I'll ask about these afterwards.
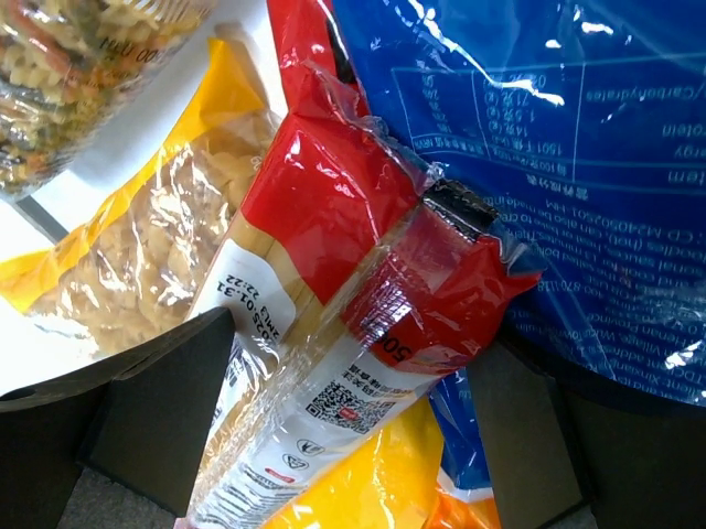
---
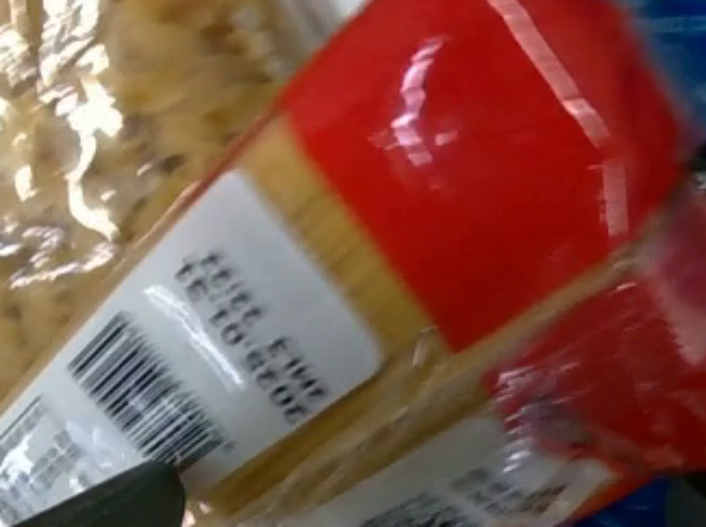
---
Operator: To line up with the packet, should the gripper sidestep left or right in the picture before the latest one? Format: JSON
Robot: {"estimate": "left"}
